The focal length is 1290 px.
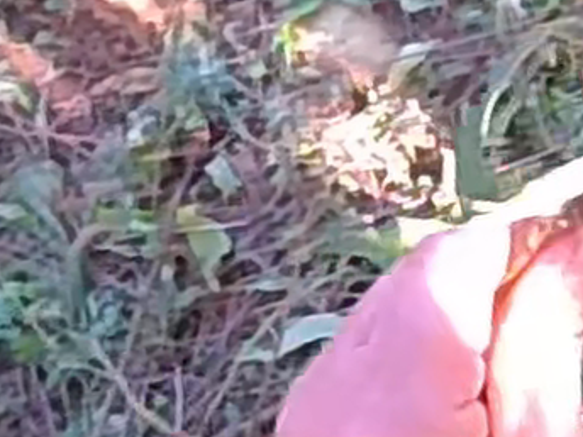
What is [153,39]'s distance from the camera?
50.04 inches

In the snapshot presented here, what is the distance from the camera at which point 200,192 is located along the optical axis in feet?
3.758

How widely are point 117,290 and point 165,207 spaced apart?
0.081 m

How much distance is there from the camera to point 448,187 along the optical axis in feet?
3.562

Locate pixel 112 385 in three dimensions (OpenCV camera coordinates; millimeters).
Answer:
(-142, 135, 1079)

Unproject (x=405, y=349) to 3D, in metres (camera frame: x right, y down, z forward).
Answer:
(0.024, 0.027, 0.270)

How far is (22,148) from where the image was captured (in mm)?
1240

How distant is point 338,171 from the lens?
3.679ft

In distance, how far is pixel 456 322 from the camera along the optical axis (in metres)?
0.275

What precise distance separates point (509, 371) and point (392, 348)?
2.9cm

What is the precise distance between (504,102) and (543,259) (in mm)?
844

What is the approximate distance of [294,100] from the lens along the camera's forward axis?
3.793ft

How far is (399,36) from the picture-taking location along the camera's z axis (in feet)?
3.839

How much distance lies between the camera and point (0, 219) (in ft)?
3.981

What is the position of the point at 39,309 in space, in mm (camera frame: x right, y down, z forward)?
(-212, 77, 1147)
